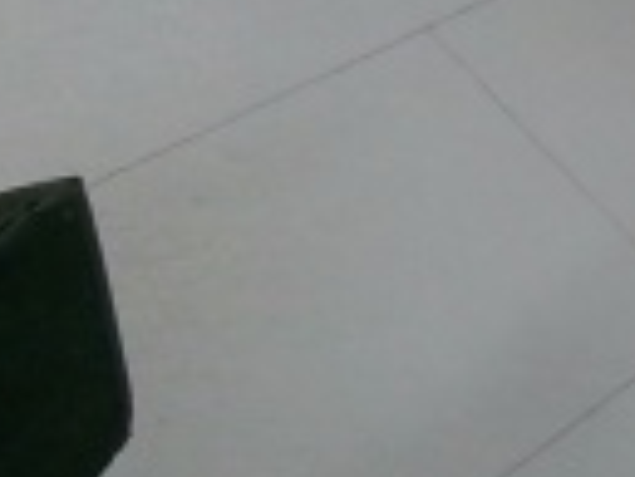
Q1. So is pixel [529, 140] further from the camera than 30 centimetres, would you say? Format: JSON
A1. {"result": false}

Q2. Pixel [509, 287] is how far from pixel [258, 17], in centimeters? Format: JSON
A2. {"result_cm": 8.4}

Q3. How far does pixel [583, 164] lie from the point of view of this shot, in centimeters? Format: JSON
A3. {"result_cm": 22.1}

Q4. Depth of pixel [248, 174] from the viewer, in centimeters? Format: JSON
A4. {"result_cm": 21.9}

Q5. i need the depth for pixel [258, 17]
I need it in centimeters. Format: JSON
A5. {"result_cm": 24.3}

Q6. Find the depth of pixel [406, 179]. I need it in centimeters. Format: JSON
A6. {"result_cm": 21.9}

